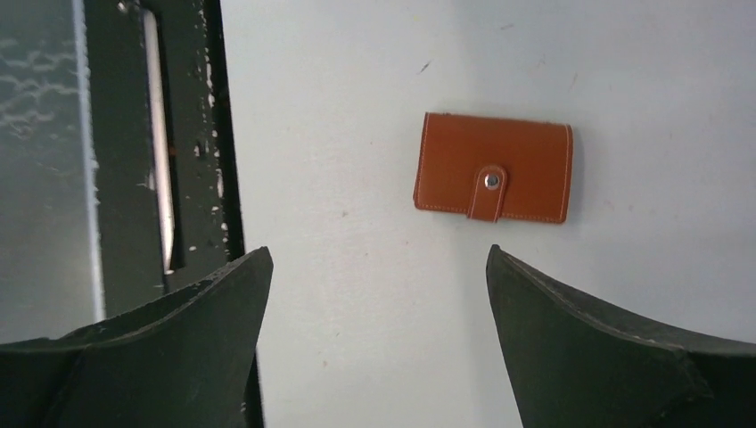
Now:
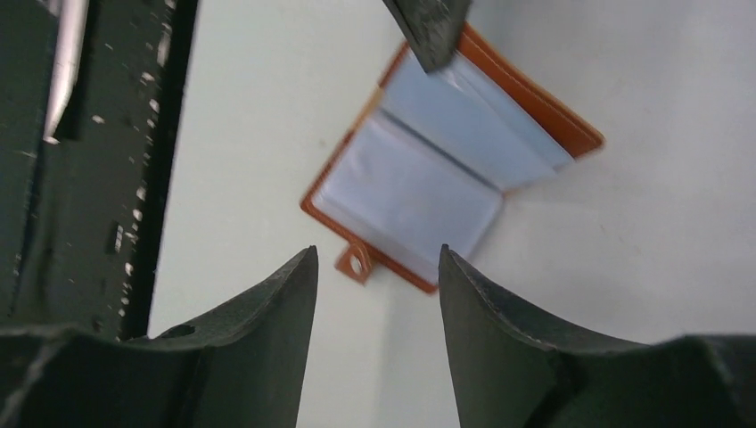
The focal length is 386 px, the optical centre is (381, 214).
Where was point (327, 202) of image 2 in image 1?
moved
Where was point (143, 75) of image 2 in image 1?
[212, 208]
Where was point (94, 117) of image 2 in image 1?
[190, 247]
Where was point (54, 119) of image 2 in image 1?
[168, 257]
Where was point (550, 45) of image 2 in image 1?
[501, 69]
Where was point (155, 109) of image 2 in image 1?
[225, 228]
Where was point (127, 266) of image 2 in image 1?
hidden
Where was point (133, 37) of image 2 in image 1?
[200, 185]
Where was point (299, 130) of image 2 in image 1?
[325, 209]
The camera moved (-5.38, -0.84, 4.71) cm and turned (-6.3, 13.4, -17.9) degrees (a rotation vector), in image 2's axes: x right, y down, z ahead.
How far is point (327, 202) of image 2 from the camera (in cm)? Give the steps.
In image 1: it moved, so can't triangulate
Depth by eye ≈ 23.2 cm
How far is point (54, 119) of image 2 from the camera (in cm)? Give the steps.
In image 1: (168, 257)
Lens distortion: small
Corrected for the turn = (168, 257) rotated by (6.3, -13.4, 17.9) degrees = (34, 123)
Disparity in x = 34 - 54 = -20 px
Pixels from centre = 34 - 381 = -347 px
Depth = (focal length × move right - pixels from centre × move ahead) / disparity = (386 × (-5.38) - (-347) × 4.71) / (-20) = (-2076.68 - (-1634.37)) / (-20) = -442.31 / (-20) = 22.1 cm
